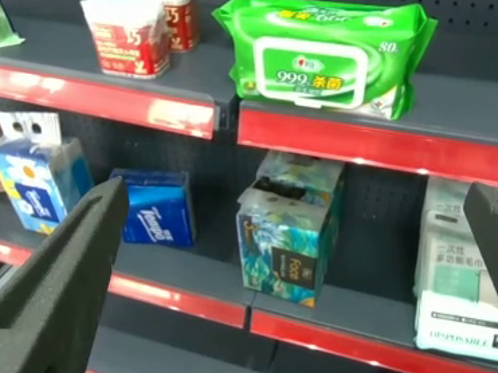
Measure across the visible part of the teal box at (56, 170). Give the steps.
True size ≈ 14.8 cm
Edges: (8, 195), (83, 157)
Size in the image = √((83 − 8)² + (195 − 157)²) = 84 px
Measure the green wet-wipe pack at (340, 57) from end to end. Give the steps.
True size ≈ 18.2 cm
Edges: (235, 51), (419, 62)
Size in the image = √((419 − 235)² + (62 − 51)²) = 184 px
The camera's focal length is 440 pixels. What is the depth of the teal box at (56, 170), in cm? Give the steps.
Depth = focal length × true size ÷ size in the image = 440 × 14.8 ÷ 84 = 77.5 cm
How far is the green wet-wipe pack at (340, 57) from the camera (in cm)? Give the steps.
Depth = focal length × true size ÷ size in the image = 440 × 18.2 ÷ 184 = 43.5 cm
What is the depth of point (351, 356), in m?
0.708
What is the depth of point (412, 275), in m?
0.803
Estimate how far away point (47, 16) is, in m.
0.670
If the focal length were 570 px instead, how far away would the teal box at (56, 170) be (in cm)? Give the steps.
Depth = focal length × true size ÷ size in the image = 570 × 14.8 ÷ 84 = 100.4 cm
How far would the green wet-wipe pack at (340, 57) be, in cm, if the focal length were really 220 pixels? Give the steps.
Depth = focal length × true size ÷ size in the image = 220 × 18.2 ÷ 184 = 21.8 cm
